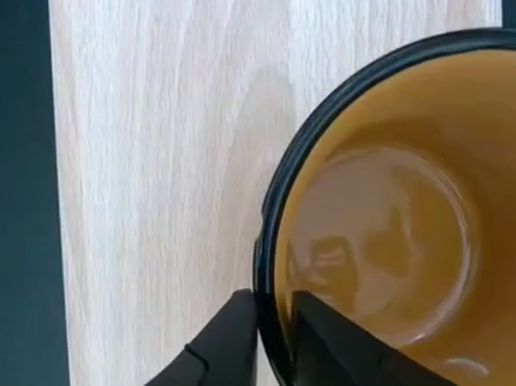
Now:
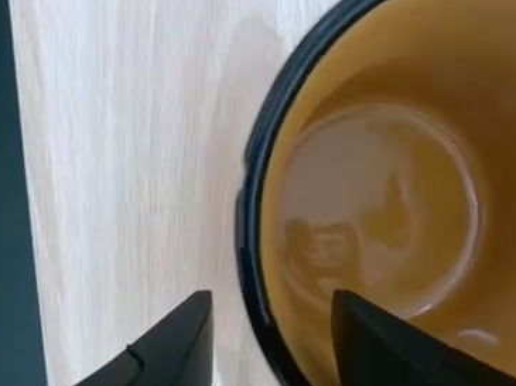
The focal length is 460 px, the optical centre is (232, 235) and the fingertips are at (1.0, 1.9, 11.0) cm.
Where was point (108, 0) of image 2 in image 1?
[138, 51]
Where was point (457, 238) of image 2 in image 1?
[451, 273]
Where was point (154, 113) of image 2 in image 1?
[176, 151]
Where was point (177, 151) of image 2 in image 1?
[196, 186]
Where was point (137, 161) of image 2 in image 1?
[160, 194]
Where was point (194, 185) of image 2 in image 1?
[210, 217]
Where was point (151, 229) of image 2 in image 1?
[171, 255]
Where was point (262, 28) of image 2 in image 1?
[276, 76]
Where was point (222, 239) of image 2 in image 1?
[235, 265]
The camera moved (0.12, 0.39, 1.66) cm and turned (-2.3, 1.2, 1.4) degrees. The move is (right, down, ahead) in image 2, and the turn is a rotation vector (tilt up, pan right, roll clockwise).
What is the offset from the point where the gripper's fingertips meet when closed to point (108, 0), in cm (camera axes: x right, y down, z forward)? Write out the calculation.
Same point in image 1: (138, 51)
Lens distortion: small
Without the rotation = (138, 51) rotated by (2.3, -1.2, -1.4) degrees = (121, 31)
Shift in y = 31 - 0 = 31 px
Pixels from centre = 31 - 235 = -204 px
Depth = (focal length × move down - pixels from centre × move ahead) / shift = (460 × 0.39 - (-204) × 1.66) / 31 = (179.4 - (-338.64)) / 31 = 518.04 / 31 = 16.7 cm
Right of the camera = (x - centre x) × depth / focal length = (108 - 232) × 16.7 / 460 = -4.5 cm
Down from the camera = (y - centre y) × depth / focal length = (0 - 235) × 16.7 / 460 = -8.5 cm
From the fingertips = (right, down, depth) - fingertips = (-4.5, -8.5, 16.7) - (1.0, 1.9, 11.0) = (-5.5, -10.4, 5.7) cm
Is that point where the fingertips would close? no
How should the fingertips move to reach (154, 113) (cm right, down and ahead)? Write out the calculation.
Same point in image 1: (176, 151)
Lens distortion: small
Without the rotation = (176, 151) rotated by (2.3, -1.2, -1.4) degrees = (163, 133)
Shift in y = 133 - 113 = 20 px
Pixels from centre = 133 - 235 = -102 px
Depth = (focal length × move down - pixels from centre × move ahead) / shift = (460 × 0.39 - (-102) × 1.66) / 20 = (179.4 - (-169.32)) / 20 = 348.72 / 20 = 17.4 cm
Right of the camera = (x - centre x) × depth / focal length = (154 - 232) × 17.4 / 460 = -3.0 cm
Down from the camera = (y - centre y) × depth / focal length = (113 - 235) × 17.4 / 460 = -4.6 cm
From the fingertips = (right, down, depth) - fingertips = (-3.0, -4.6, 17.4) - (1.0, 1.9, 11.0) = (-4.0, -6.5, 6.4) cm
Is that point where the fingertips would close? no
